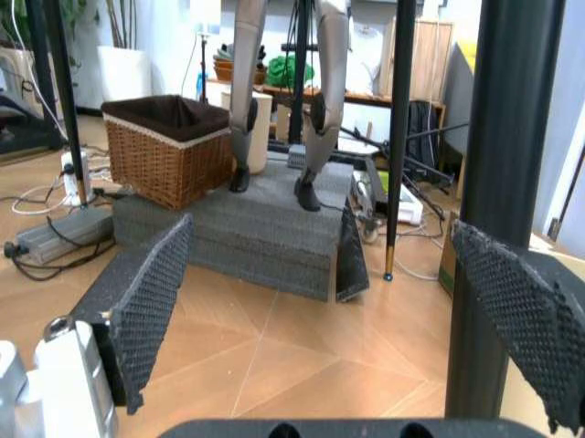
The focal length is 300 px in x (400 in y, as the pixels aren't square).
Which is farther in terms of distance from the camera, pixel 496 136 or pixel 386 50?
pixel 386 50

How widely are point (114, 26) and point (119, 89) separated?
0.387 m

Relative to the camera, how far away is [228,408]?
0.567m

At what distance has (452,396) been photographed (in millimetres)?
257

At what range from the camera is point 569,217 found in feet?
2.631

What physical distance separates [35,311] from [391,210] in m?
0.977

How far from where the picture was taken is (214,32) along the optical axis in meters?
1.954

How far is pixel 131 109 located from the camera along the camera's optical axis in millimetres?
1064

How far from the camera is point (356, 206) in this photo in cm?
147.2

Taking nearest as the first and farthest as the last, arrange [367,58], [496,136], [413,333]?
[496,136], [413,333], [367,58]

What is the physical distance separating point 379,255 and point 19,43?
2.659 meters

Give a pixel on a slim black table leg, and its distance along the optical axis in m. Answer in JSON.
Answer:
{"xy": [511, 182], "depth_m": 0.210}

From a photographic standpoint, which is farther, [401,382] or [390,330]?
[390,330]

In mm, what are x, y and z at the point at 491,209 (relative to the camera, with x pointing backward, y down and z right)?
(-216, -5, 147)

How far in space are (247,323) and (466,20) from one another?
221.4cm

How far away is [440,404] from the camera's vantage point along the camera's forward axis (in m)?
0.614

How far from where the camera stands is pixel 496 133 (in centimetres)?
20.7

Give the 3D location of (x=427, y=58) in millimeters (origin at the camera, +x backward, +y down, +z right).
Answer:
(-1927, -784, 895)
